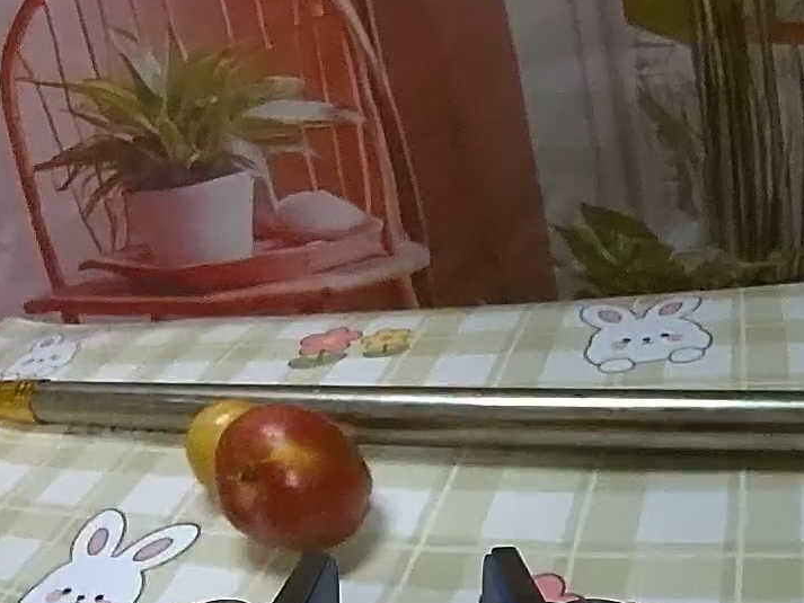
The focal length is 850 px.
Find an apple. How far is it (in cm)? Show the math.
Pixel: (293, 486)
Endpoints: (215, 476), (370, 476)
Size in pixels = 370 - 215 = 155 px
Actual size ≈ 7.0 cm
Distance from the camera = focal length × actual size / size in pixels = 850 × 7.0 / 155 = 38.4 cm
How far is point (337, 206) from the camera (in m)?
0.782
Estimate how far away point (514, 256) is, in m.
0.770
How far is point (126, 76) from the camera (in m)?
0.752
